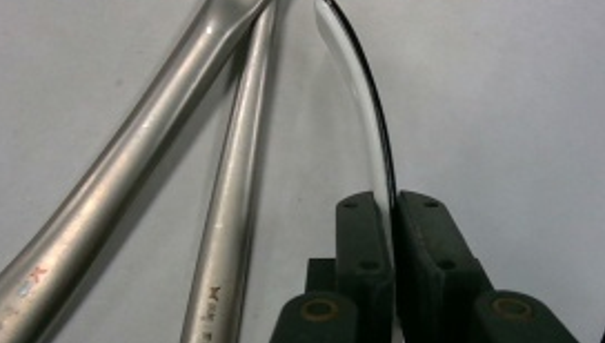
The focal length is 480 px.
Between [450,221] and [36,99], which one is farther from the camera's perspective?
[36,99]

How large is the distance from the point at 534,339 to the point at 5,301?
0.12 metres

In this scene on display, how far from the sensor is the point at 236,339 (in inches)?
4.67

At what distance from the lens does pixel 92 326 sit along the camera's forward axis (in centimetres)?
11.8

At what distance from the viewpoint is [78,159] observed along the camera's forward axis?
12.2 cm

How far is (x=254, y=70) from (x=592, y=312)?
0.11 m

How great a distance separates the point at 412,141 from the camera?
0.12 m

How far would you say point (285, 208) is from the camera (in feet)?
0.40

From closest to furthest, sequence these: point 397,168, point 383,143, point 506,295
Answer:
point 506,295 → point 383,143 → point 397,168

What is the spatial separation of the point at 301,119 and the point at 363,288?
0.203 feet

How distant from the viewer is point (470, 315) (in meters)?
0.07

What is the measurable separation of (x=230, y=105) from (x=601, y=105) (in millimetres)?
101

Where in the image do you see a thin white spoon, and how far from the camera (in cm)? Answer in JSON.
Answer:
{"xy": [354, 74], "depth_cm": 11.0}

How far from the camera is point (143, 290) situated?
4.70 inches

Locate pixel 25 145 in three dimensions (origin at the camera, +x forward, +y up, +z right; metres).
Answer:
(0.122, 0.006, -0.066)

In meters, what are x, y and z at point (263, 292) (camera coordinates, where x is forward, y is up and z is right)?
(0.120, -0.030, -0.009)

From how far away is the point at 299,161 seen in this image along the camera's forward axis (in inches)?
4.87

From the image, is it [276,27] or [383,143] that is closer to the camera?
[383,143]
